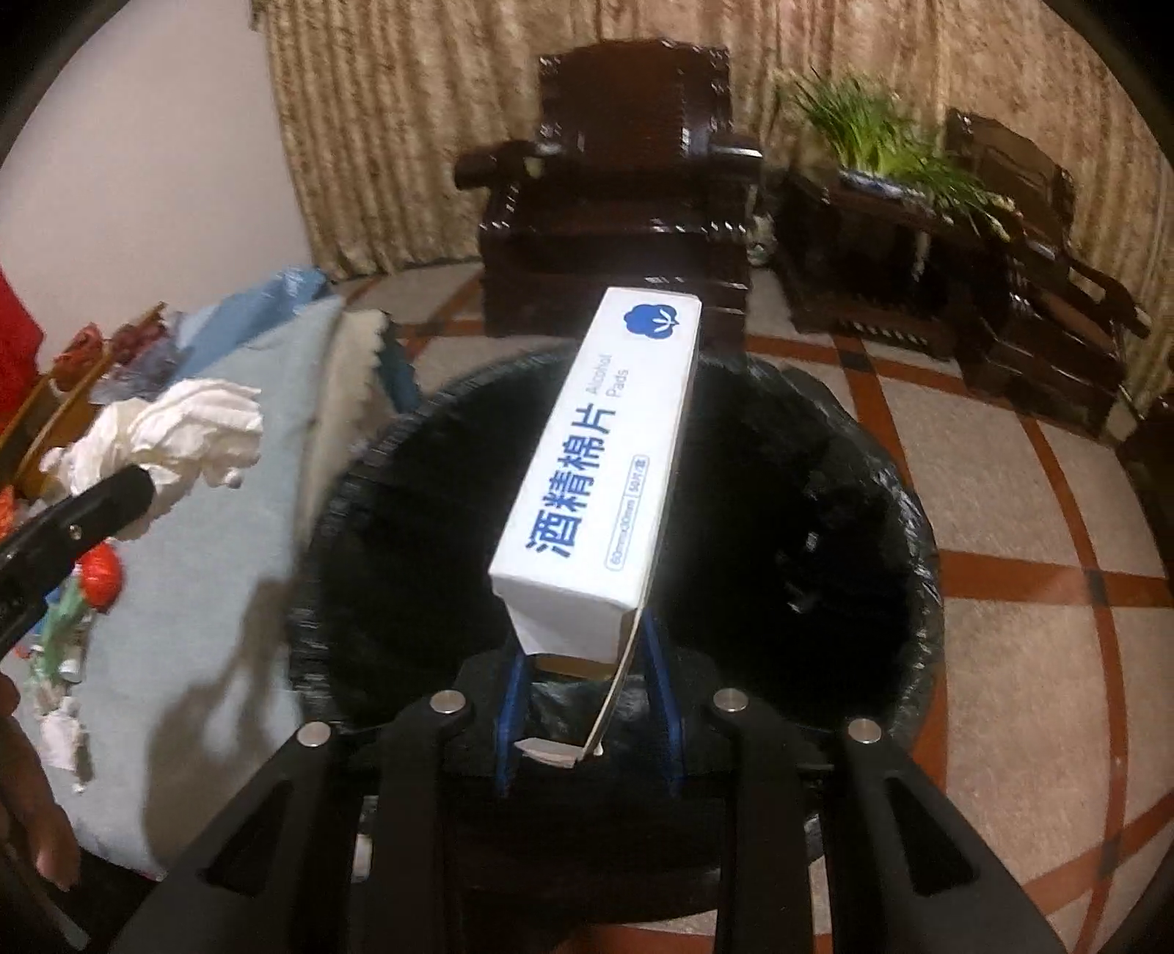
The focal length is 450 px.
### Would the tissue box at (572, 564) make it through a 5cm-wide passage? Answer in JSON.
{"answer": true}

